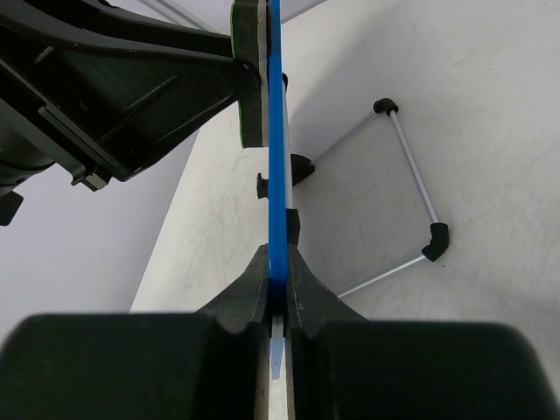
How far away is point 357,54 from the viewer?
372 mm

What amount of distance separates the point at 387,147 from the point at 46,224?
691 mm

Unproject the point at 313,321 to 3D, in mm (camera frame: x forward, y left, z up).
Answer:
(72, -7, -23)

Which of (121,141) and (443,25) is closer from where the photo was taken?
(121,141)

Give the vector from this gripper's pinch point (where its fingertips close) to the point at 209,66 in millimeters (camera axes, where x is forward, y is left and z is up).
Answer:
(10, 32, 87)

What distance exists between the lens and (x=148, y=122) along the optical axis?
17.0cm

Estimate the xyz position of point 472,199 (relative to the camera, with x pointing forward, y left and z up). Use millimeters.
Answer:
(219, -124, 10)

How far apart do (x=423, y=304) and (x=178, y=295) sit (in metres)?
0.433

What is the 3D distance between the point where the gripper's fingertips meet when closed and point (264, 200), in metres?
0.285

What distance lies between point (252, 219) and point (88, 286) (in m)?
0.516

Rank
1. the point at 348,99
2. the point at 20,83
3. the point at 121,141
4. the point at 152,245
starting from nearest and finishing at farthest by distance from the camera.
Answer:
the point at 20,83
the point at 121,141
the point at 348,99
the point at 152,245

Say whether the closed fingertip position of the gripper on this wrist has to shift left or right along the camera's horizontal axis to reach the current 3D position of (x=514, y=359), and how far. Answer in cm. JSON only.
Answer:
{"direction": "right", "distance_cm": 2.3}

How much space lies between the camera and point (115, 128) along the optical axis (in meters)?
0.165

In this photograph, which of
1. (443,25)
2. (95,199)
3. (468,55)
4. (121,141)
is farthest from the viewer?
(95,199)

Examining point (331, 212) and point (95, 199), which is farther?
point (95, 199)

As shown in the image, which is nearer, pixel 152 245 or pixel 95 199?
pixel 95 199

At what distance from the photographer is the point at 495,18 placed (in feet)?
0.813

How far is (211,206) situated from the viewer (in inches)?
22.18

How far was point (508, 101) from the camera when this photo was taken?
0.723ft

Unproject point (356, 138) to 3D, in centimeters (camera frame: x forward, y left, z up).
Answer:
(32.9, -7.3, 7.3)

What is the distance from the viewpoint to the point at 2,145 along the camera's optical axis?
0.174 m

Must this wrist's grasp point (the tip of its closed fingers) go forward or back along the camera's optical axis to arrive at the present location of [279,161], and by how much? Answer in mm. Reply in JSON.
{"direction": "back", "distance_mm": 29}

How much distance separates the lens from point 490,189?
0.212 m

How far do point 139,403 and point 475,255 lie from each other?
0.221 m

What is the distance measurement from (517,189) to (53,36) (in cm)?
24.6

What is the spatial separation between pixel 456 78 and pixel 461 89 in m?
0.014

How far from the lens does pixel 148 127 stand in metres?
0.172
